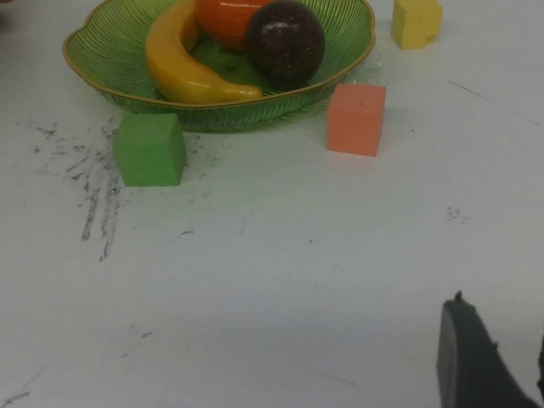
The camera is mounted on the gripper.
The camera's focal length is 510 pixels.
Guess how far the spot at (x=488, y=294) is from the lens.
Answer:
~26.1 cm
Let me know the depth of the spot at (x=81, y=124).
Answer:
~40.1 cm
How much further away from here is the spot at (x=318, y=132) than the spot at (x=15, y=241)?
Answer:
~6.2 cm
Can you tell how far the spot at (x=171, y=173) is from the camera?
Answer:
~33.5 cm
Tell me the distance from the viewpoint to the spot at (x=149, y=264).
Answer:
~29.4 cm
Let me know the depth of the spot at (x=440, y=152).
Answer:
~35.0 cm
